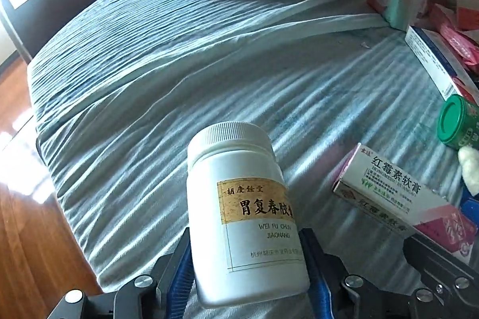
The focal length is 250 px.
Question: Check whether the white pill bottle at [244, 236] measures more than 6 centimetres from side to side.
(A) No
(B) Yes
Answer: A

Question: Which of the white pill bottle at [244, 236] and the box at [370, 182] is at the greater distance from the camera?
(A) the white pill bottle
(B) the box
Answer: B

